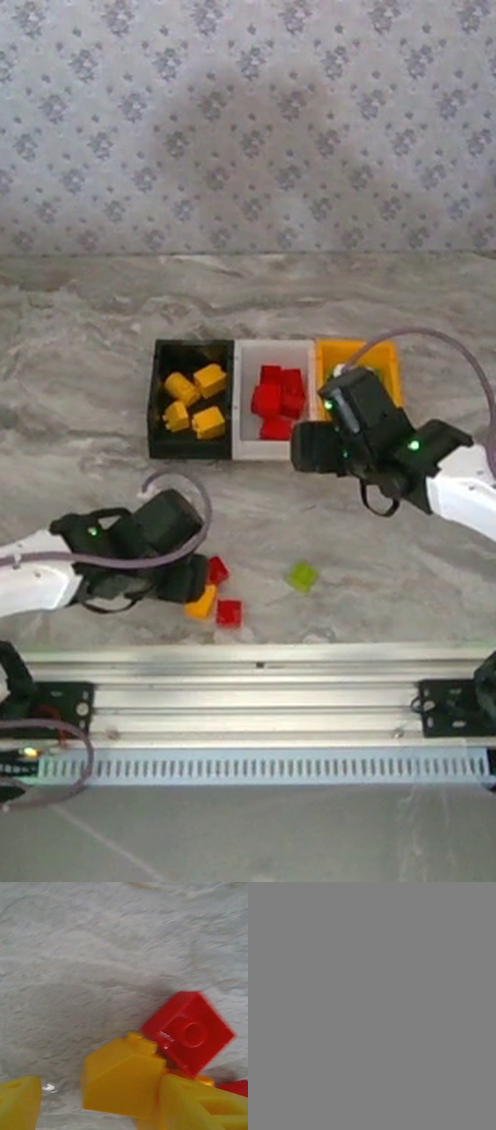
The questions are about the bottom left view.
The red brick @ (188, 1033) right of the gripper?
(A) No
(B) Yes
(B) Yes
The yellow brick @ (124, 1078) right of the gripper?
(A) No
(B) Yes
(B) Yes
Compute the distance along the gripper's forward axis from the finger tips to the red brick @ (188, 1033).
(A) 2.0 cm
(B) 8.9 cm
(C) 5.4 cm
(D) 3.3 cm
(A) 2.0 cm
